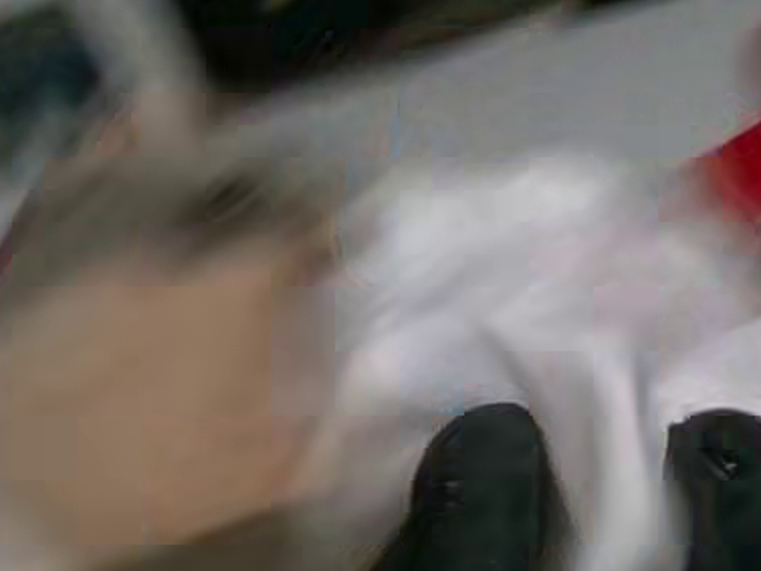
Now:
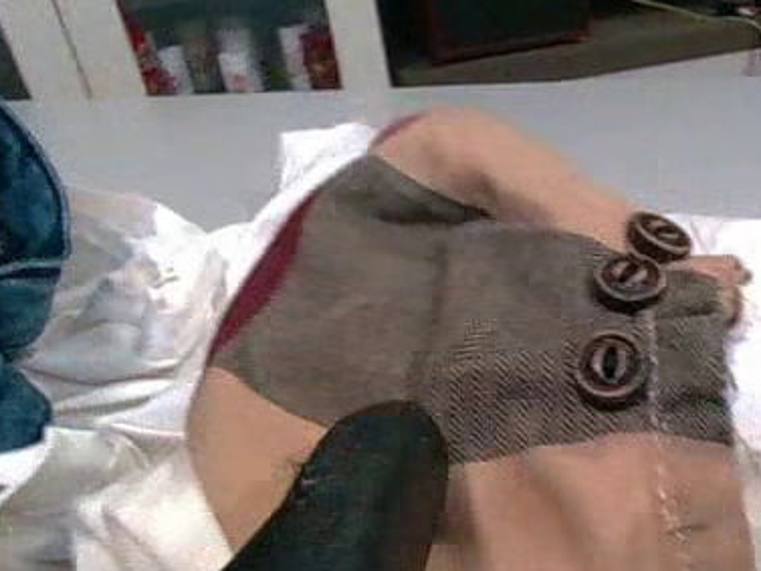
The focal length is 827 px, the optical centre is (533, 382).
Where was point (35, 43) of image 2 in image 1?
out of view
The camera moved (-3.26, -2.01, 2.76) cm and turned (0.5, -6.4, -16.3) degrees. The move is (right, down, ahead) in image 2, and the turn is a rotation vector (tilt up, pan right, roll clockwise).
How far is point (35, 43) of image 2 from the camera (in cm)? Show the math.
Match in image 1: out of view, so can't triangulate
Depth by eye ~ 99.0 cm
